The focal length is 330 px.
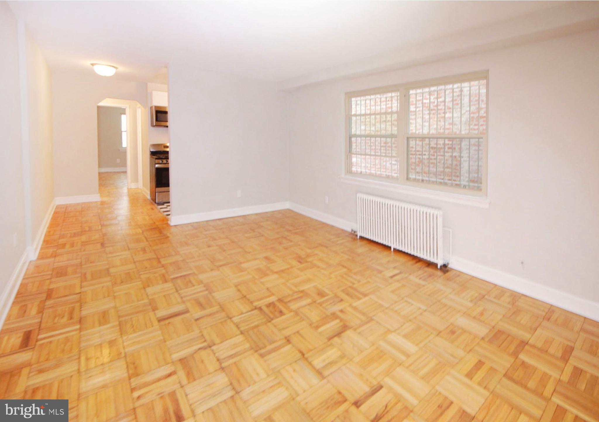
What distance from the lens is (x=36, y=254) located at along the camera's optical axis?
3.70 metres

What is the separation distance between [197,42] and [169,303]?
277 centimetres

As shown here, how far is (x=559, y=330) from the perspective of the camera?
236 centimetres

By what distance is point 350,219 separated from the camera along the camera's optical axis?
15.9ft

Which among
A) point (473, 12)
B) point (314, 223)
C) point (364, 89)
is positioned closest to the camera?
point (473, 12)

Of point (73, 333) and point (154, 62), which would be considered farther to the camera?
point (154, 62)

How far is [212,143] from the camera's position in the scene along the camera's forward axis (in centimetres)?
528

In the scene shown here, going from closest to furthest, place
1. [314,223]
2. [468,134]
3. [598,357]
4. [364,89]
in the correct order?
[598,357], [468,134], [364,89], [314,223]

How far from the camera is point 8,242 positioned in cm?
269

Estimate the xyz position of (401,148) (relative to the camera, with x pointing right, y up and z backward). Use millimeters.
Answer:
(1239, 762, -4016)

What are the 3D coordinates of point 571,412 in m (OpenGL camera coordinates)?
(1.35, -1.00, -1.65)

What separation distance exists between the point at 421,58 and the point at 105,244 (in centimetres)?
426

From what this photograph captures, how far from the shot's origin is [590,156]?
2.48 m

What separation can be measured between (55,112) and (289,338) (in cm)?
642

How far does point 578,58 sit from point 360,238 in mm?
2806

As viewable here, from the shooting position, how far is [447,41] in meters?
3.10

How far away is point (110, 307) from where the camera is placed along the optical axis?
2.63m

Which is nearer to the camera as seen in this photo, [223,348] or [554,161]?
[223,348]

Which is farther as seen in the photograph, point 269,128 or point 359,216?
point 269,128

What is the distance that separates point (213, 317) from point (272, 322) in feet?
1.50

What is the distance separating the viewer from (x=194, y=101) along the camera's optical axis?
5.01m

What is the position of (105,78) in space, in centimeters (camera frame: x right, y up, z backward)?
(-371, 254, -634)

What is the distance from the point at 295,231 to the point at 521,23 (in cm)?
335
